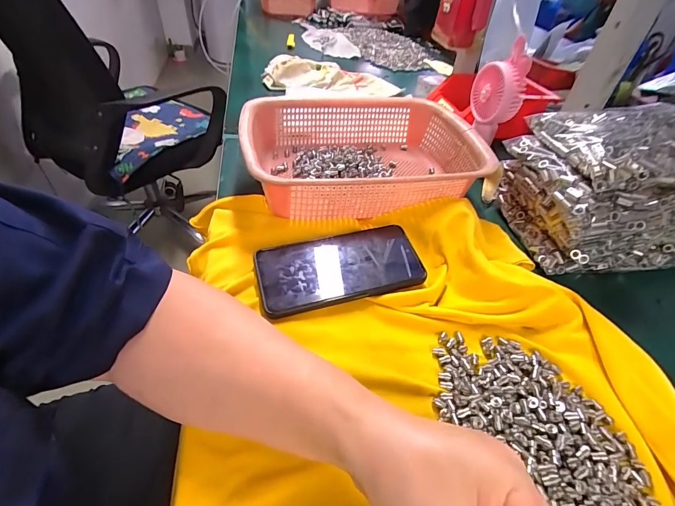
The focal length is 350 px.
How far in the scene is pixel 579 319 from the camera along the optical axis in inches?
13.08

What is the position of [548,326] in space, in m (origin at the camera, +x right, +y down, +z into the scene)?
(0.202, 0.071, 0.335)

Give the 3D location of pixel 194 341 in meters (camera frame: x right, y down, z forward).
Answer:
(-0.088, 0.055, 0.215)

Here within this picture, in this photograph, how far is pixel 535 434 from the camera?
0.853 ft

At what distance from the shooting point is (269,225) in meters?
0.393

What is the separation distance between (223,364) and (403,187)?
0.852ft

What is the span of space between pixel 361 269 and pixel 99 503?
0.362 metres

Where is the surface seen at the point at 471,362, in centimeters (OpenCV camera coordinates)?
(11.5, 9.4, 29.9)

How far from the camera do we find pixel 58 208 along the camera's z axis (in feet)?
0.706

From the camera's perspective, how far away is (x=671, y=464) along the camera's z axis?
9.72 inches

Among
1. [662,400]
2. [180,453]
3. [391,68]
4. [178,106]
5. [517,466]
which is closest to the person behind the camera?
[517,466]

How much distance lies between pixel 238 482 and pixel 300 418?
77 millimetres

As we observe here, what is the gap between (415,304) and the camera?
33.4 centimetres

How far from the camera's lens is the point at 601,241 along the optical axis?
36.2 centimetres

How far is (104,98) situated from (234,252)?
0.762m

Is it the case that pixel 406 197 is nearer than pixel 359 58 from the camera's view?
Yes

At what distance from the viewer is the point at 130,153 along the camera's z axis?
3.319ft

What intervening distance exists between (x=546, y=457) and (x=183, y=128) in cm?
132.5

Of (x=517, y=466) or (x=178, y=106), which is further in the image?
(x=178, y=106)

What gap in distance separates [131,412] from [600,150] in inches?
23.53

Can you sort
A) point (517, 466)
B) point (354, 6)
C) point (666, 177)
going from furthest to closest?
point (354, 6) > point (666, 177) > point (517, 466)

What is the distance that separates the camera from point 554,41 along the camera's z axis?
0.886m
